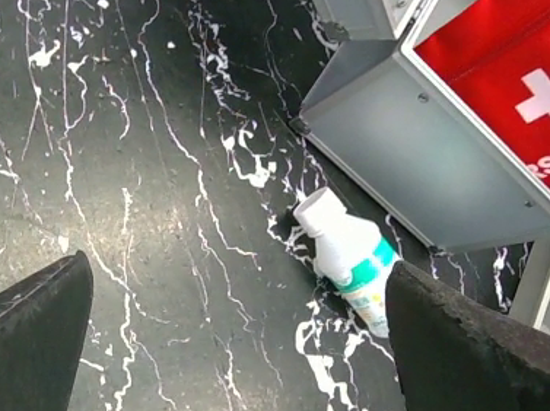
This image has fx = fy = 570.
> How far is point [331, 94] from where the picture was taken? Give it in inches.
14 in
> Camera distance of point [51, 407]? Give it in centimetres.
12 cm
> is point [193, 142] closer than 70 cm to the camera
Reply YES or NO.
YES
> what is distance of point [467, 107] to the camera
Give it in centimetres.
32 cm
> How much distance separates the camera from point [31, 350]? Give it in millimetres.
106 mm
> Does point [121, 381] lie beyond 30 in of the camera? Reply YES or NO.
NO
